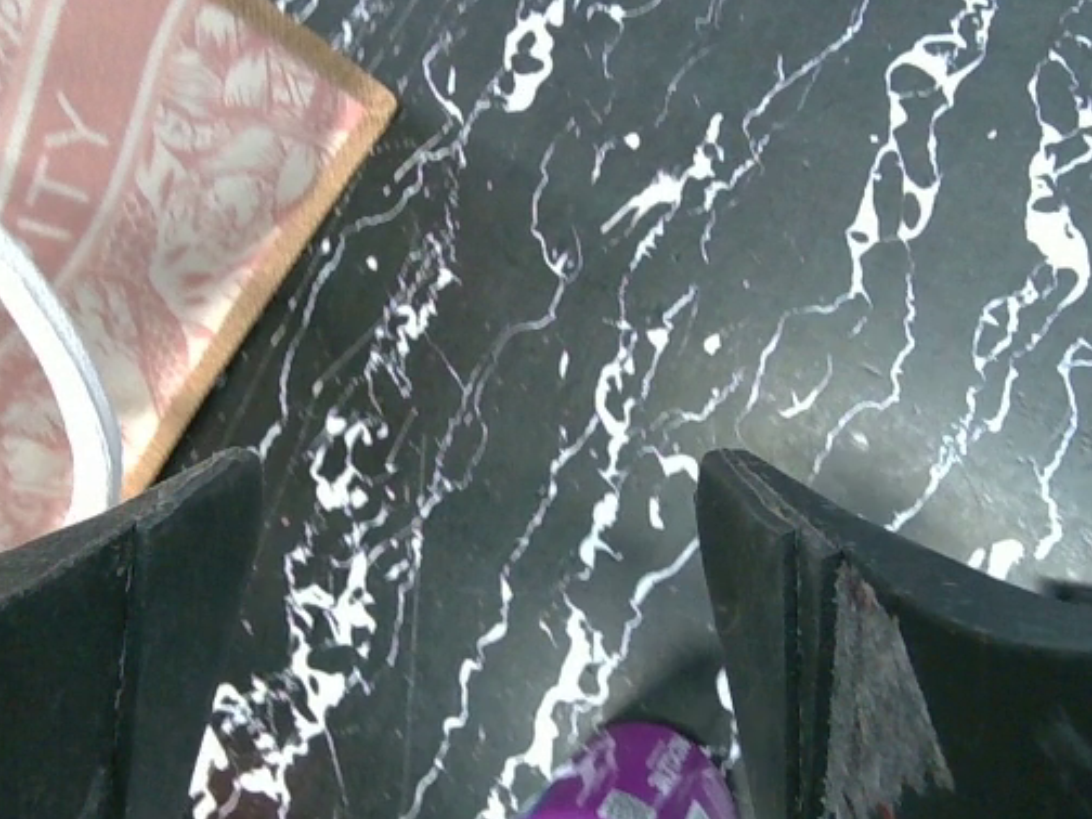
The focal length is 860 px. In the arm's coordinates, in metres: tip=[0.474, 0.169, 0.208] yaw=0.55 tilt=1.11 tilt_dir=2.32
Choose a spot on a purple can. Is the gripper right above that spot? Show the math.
Purple can: pixel (638, 809)
Spot straight below the gripper: (676, 500)
Offset right in the image ≈ 0.000 m
Offset up in the image ≈ -0.086 m
Image right, in the arm's axes = (cos(yaw), sin(yaw)) = (cos(0.55), sin(0.55)) = (0.853, 0.523)
Image up, in the arm's axes = (-sin(yaw), cos(yaw)) = (-0.523, 0.853)
Move = offset right · image right + offset up · image up = 0.000 · (0.853, 0.523) + (-0.086) · (-0.523, 0.853) = (0.045, -0.073) m
Target = tip + move = (0.474, 0.169) + (0.045, -0.073) = (0.519, 0.096) m
Distance to move = √(0.045² + (-0.073)²) = 0.086 m
Lined up (within 0.02 m)? 0.086 ≥ 0.02, so no
